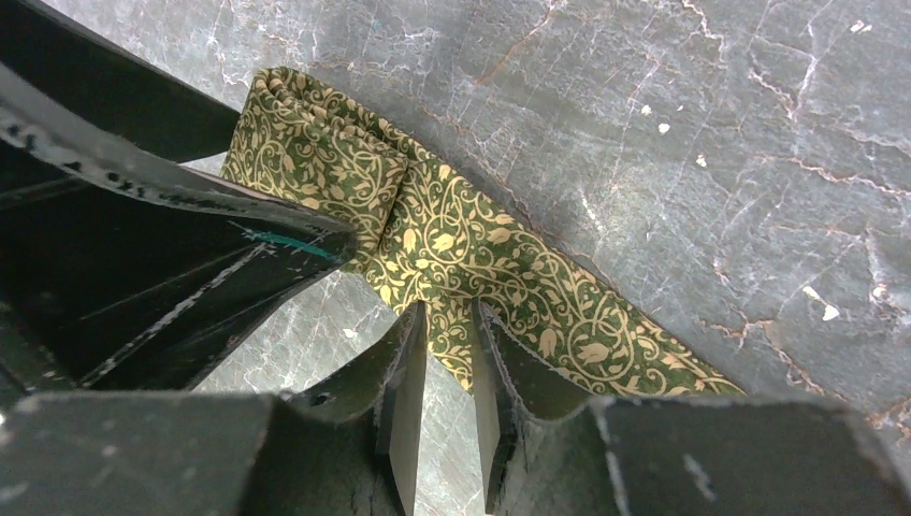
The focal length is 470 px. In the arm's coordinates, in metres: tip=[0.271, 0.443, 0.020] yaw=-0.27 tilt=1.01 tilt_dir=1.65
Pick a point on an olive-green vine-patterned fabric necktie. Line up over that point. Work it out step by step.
Olive-green vine-patterned fabric necktie: pixel (317, 153)
Where the gripper would land: (454, 310)
Offset right in the image: about -0.036 m
Offset up in the image: about 0.051 m
Image right, in the arm's axes = (cos(yaw), sin(yaw)) = (cos(-0.27), sin(-0.27)) = (0.964, -0.267)
Image up, in the arm's axes = (-sin(yaw), cos(yaw)) = (0.267, 0.964)
Move = offset right * image right + offset up * image up = -0.036 * (0.964, -0.267) + 0.051 * (0.267, 0.964) = (-0.021, 0.059) m
New position = tip + move = (0.271, 0.443) + (-0.021, 0.059) = (0.250, 0.502) m
Length of the move = sqrt((-0.021)^2 + 0.059^2) = 0.063 m
Lined up before moving (within 0.02 m)? 0.063 >= 0.02, so no
